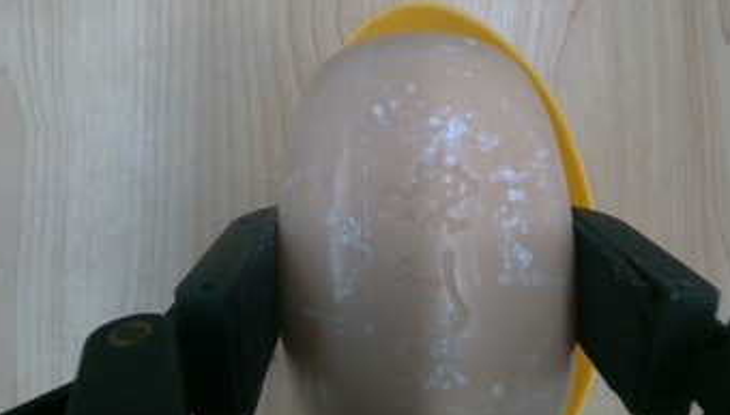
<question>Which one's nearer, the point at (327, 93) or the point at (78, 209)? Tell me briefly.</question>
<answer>Closer: the point at (327, 93)</answer>
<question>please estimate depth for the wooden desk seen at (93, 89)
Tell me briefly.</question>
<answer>The camera is 7.2 inches from the wooden desk seen at (93, 89).</answer>
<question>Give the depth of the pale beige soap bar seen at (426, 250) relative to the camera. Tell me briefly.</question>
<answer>2.9 inches from the camera.</answer>
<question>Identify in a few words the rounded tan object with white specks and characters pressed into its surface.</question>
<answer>A bar of soap</answer>
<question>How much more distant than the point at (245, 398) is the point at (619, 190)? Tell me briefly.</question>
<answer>By about 4.1 inches.</answer>
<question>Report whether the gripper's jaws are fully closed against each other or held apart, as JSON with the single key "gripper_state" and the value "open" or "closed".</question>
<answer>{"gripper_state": "open"}</answer>
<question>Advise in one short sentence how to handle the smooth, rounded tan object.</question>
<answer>Grip it firmly but gently by its sides, as its smooth surface may be slippery.</answer>
